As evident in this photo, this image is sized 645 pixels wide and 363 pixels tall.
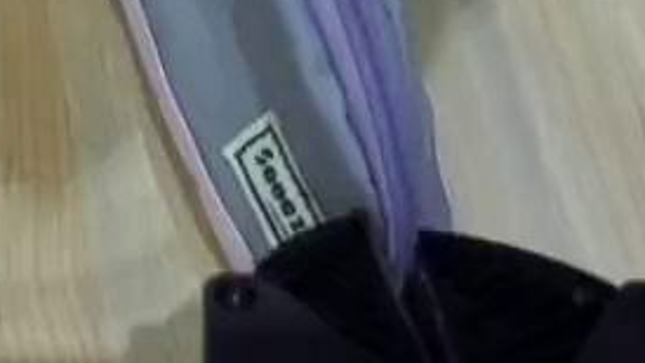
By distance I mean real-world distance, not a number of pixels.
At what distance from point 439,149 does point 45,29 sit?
0.142 m

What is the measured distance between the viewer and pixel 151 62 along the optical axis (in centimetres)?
27.9

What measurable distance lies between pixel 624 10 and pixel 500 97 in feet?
0.218

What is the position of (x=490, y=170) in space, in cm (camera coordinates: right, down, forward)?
(5.7, -0.4, 31.1)

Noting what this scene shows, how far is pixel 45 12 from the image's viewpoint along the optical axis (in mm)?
285

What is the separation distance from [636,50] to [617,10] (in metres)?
0.017

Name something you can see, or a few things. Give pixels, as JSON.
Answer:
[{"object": "small white label", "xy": [271, 180]}]

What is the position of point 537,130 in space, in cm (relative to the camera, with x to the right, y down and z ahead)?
(7.5, -1.8, 32.1)

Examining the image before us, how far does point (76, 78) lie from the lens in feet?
0.920

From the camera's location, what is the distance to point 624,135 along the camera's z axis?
1.083 ft

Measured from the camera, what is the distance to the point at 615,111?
332mm

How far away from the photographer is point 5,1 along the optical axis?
0.926 feet

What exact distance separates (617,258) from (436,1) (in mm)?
111

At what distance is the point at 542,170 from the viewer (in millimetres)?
317

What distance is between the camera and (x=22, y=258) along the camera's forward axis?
0.846 ft
